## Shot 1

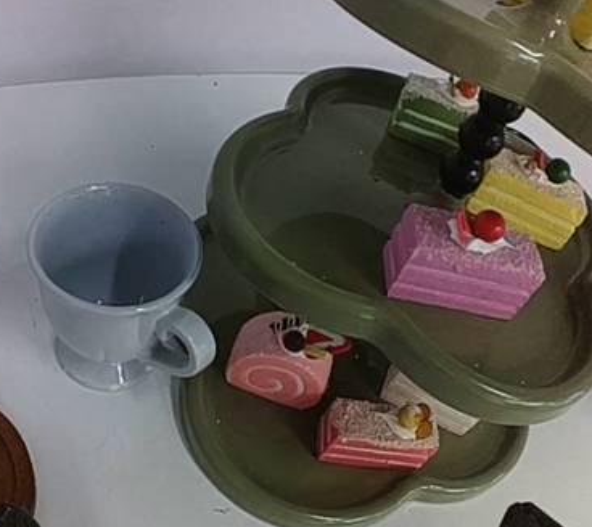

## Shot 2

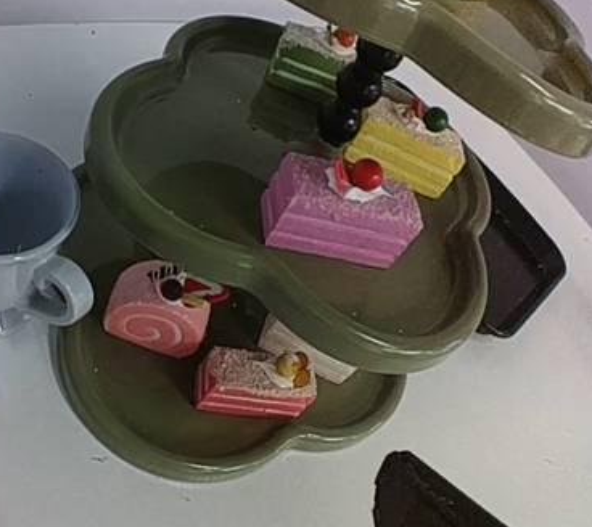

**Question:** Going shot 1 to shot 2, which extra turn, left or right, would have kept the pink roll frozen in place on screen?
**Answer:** left

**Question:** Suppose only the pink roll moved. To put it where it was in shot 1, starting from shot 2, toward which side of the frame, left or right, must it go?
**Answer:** right

